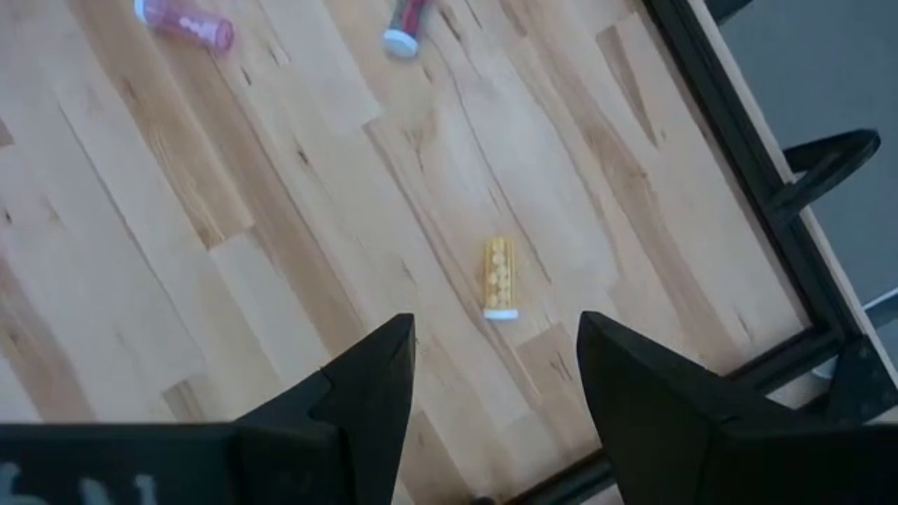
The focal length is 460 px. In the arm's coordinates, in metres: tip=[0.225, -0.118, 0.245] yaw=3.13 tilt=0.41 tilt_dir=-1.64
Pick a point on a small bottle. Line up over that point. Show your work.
Small bottle: at (400, 35)
Where the gripper would land: (461, 295)
Offset right in the image ≈ -0.046 m
Offset up in the image ≈ 0.193 m
Image right, in the arm's axes = (cos(yaw), sin(yaw)) = (cos(3.13), sin(3.13)) = (-1.000, 0.012)
Image up, in the arm's axes = (-sin(yaw), cos(yaw)) = (-0.012, -1.000)
Move = offset right · image right + offset up · image up = -0.046 · (-1.000, 0.012) + 0.193 · (-0.012, -1.000) = (0.044, -0.194) m
Target = tip + move = (0.225, -0.118) + (0.044, -0.194) = (0.269, -0.312) m
Length of the move = √(0.044² + (-0.194)²) = 0.199 m
Lined up to begin with (within 0.02 m)? 0.199 ≥ 0.02, so no
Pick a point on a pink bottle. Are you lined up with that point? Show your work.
Pink bottle: at (216, 34)
Where the gripper would land: (461, 295)
Offset right in the image ≈ -0.188 m
Offset up in the image ≈ 0.200 m
Image right, in the arm's axes = (cos(yaw), sin(yaw)) = (cos(3.13), sin(3.13)) = (-1.000, 0.012)
Image up, in the arm's axes = (-sin(yaw), cos(yaw)) = (-0.012, -1.000)
Move = offset right · image right + offset up · image up = -0.188 · (-1.000, 0.012) + 0.200 · (-0.012, -1.000) = (0.186, -0.202) m
Target = tip + move = (0.225, -0.118) + (0.186, -0.202) = (0.411, -0.320) m
Length of the move = √(0.186² + (-0.202)²) = 0.275 m
Lined up (within 0.02 m)? 0.275 ≥ 0.02, so no
